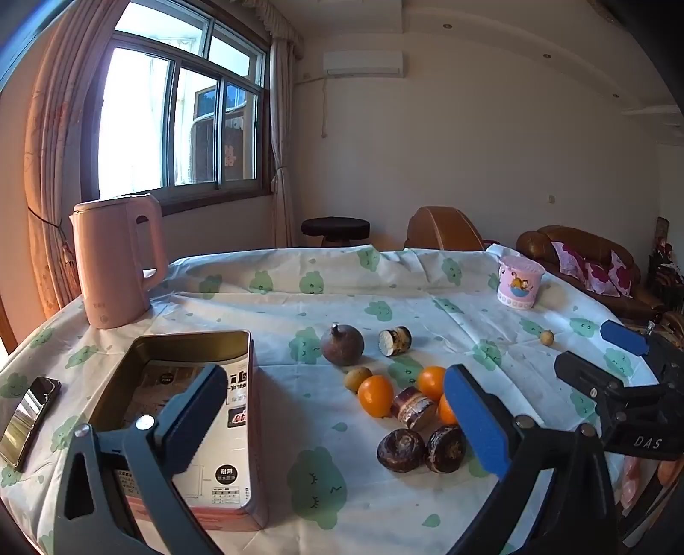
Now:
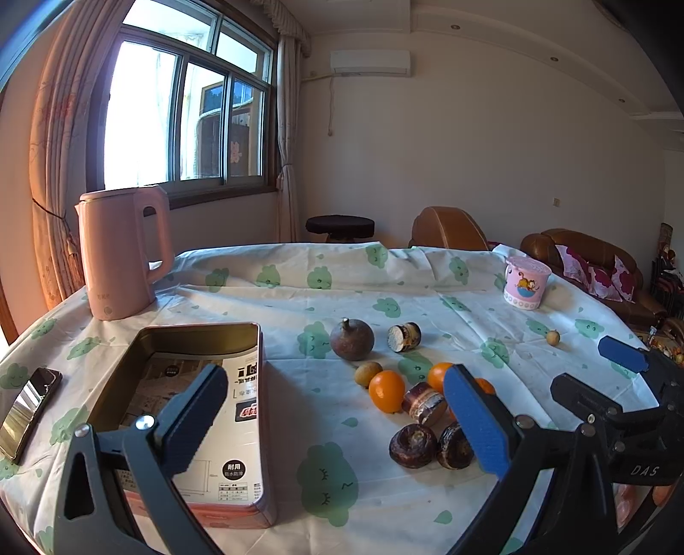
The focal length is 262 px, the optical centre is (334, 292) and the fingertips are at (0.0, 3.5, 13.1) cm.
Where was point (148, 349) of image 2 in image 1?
[143, 357]
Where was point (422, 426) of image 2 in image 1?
[409, 431]
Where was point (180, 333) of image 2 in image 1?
[174, 341]
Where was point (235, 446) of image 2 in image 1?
[227, 452]
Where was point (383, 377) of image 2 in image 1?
[371, 382]
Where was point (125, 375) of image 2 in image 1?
[122, 382]
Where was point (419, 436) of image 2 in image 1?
[406, 441]
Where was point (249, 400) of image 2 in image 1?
[240, 407]
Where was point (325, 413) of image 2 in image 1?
[316, 418]
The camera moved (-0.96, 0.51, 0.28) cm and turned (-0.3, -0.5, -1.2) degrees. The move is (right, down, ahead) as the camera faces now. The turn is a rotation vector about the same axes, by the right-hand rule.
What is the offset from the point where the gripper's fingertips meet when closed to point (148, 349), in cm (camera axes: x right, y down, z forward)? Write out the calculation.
Match in image 1: (143, 357)
Lens distortion: too large to triangulate
Depth ≈ 24.8 cm
Right of the camera ≈ -22.1 cm
Down from the camera ≈ 6.7 cm
From the fingertips = (right, down, depth) - fingertips = (-22.1, 6.7, 24.8) - (0.0, 3.5, 13.1) = (-22.1, 3.2, 11.7) cm
Would closing now pinch that exact spot? no
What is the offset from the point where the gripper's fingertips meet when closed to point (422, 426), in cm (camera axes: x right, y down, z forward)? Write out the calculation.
Match in image 1: (409, 431)
Lens distortion: too large to triangulate
Depth ≈ 17.8 cm
Right of the camera ≈ 6.9 cm
Down from the camera ≈ 10.6 cm
From the fingertips = (right, down, depth) - fingertips = (6.9, 10.6, 17.8) - (0.0, 3.5, 13.1) = (6.9, 7.1, 4.7) cm
Would closing now pinch that exact spot? no
